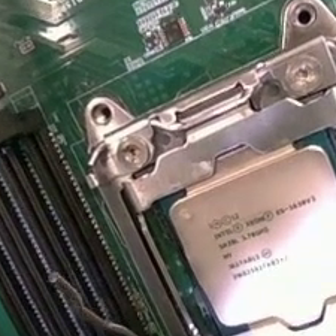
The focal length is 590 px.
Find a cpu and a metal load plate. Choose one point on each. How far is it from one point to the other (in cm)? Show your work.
Cpu: at (278, 242), depth ≈ 15.1 cm
Metal load plate: at (332, 100), depth ≈ 13.8 cm
Difference across the image ≈ 3.5 cm
Depth difference = 15.1 - 13.8 = 1.3 cm
Straight-line distance = sqrt(difference across the image^2 + depth difference^2) = sqrt(3.5^2 + 1.3^2) = 3.7 cm
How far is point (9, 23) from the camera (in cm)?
15.9
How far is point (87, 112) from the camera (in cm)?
16.0
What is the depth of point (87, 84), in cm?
15.9
